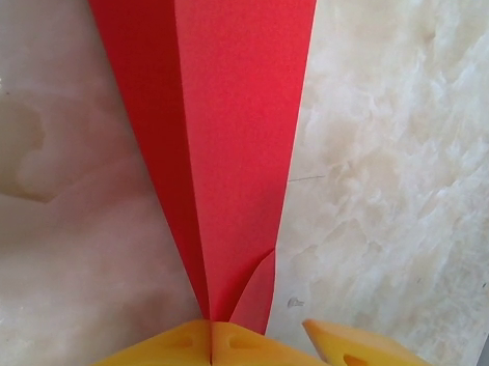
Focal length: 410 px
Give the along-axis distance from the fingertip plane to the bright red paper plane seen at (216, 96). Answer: 53 millimetres ahead.
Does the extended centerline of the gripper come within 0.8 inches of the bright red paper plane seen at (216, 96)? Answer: nope
